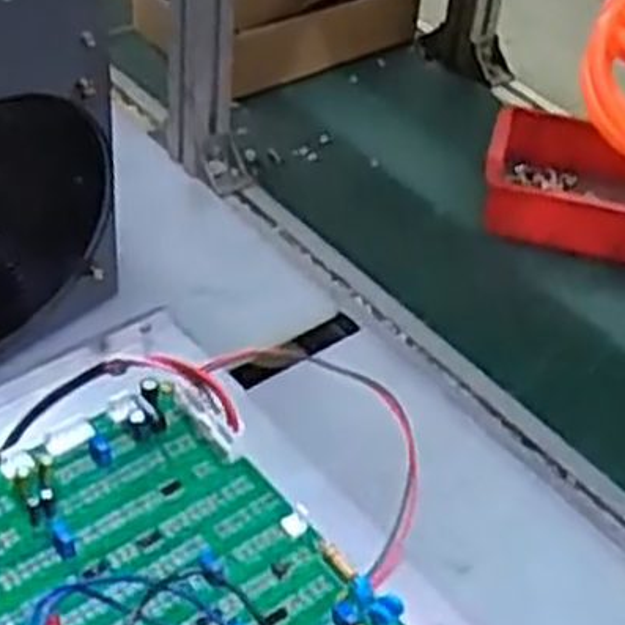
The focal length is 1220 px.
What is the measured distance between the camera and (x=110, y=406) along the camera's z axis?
0.504m

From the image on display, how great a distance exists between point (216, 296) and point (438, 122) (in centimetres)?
33.6

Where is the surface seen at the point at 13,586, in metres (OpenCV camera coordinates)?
(-0.108, 0.098, 0.452)

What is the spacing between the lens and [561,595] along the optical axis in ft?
2.590

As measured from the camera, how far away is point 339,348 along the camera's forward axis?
0.931 m

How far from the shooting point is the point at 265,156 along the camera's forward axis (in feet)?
3.531

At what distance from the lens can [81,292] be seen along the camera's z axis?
34.70 inches

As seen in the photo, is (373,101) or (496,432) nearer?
(496,432)

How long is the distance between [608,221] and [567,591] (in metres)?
0.308

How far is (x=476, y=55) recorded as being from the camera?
3.857 feet

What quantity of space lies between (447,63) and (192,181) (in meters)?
0.323

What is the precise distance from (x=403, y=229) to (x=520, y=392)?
0.181 m

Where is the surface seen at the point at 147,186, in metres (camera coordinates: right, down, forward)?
(-0.137, -0.105, 1.012)

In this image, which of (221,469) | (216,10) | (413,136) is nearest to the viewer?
(221,469)

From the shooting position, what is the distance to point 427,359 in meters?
0.929

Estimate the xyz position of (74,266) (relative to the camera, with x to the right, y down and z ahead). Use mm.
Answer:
(-168, -33, 865)

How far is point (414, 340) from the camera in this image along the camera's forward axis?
94.4 centimetres

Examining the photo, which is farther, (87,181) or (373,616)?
(87,181)

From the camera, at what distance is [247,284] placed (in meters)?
0.965

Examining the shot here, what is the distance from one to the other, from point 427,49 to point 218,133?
0.304 metres

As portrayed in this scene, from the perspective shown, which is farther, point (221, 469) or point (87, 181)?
point (87, 181)

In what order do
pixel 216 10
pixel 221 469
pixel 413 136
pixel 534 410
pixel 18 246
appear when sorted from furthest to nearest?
pixel 413 136
pixel 216 10
pixel 534 410
pixel 18 246
pixel 221 469

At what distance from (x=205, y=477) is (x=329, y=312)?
480 mm
